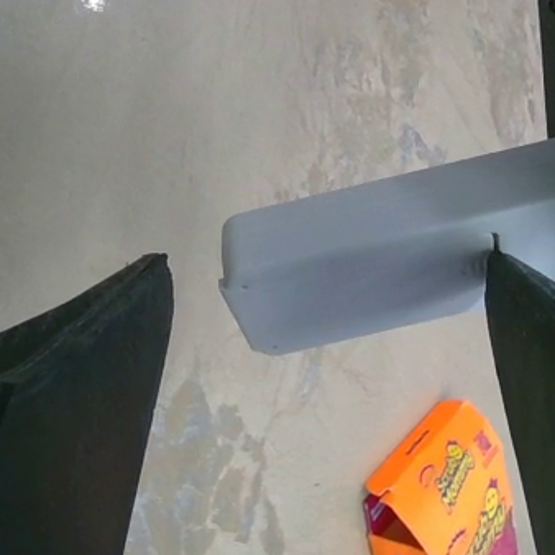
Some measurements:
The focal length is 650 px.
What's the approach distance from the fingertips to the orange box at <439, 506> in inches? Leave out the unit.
0.6
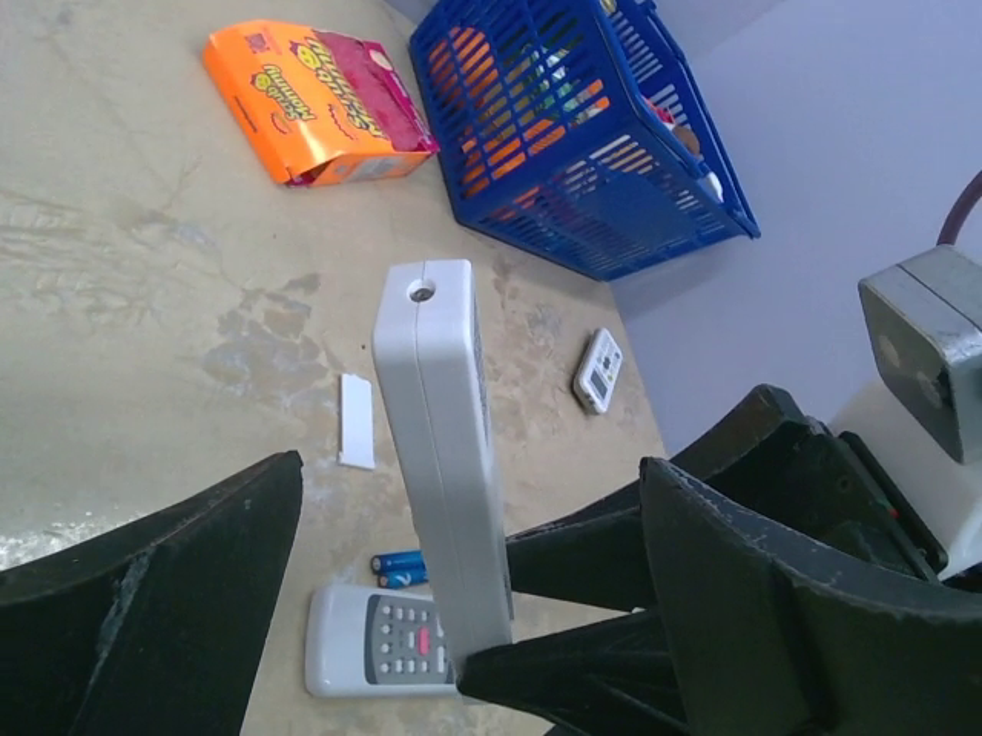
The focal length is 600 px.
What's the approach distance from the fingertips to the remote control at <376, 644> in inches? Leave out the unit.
0.9
